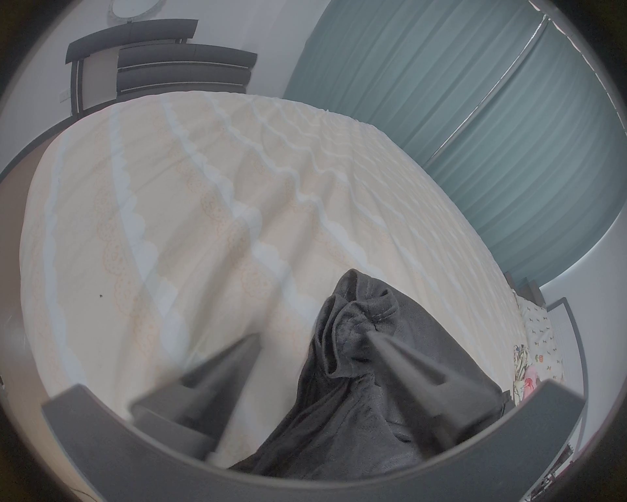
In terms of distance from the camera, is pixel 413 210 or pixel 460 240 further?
pixel 460 240

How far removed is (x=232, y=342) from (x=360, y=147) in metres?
0.508

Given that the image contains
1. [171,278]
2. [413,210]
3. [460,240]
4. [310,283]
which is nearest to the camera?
[171,278]

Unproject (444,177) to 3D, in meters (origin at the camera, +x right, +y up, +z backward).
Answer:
(1.081, 0.601, -1.106)

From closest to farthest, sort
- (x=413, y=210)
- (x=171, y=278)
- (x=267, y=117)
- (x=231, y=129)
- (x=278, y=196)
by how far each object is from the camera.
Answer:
(x=171, y=278) < (x=278, y=196) < (x=231, y=129) < (x=267, y=117) < (x=413, y=210)

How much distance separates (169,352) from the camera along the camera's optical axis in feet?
0.204

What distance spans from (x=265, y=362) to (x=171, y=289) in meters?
0.068

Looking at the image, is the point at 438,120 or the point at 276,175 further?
the point at 438,120

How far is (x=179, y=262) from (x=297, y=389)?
104 millimetres

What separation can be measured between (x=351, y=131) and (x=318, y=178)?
437 millimetres

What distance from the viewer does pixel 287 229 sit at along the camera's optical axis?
0.143 meters

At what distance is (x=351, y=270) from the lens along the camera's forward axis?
13.8 centimetres

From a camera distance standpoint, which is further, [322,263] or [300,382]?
[322,263]

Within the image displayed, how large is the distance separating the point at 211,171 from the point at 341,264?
5.92 inches

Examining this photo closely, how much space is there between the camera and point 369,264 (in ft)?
0.541

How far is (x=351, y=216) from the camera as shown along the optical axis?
0.197 m

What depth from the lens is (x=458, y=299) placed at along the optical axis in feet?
0.752

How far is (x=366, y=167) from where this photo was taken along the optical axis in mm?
336

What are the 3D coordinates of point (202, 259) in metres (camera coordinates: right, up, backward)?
(-0.070, -0.006, -0.096)

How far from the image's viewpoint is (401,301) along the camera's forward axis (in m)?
0.149

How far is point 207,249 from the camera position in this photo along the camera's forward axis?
0.333ft

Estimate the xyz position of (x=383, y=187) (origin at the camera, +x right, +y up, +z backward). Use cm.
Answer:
(13.9, 12.7, -31.1)

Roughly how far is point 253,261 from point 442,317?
23.8 centimetres
